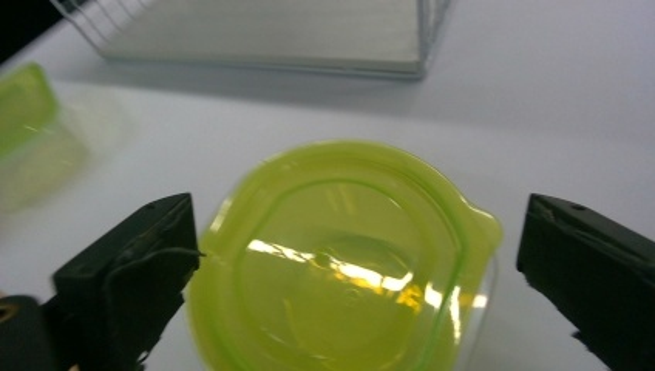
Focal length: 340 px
By how much does the camera's distance to the point at x=453, y=48 exceed its distance to the bowl @ x=340, y=263? Measure in centimeters. -> 9.6 centimetres
What's the camera's distance to the point at x=641, y=183? Measure in centimeters. -> 16.8 centimetres
Between the point at x=312, y=280 and the point at x=509, y=118, how much farther out is the latter? Measure in centimeters. -> 5.0 centimetres
How far back from the lens is the point at x=529, y=144? Measure in centimeters. -> 19.6 centimetres
Estimate how far from the lens the point at x=229, y=152 is. Measure in centimeters. -> 25.6 centimetres
How far away from the viewer does the point at x=348, y=316 sit? Measure in centimeters. -> 14.7 centimetres
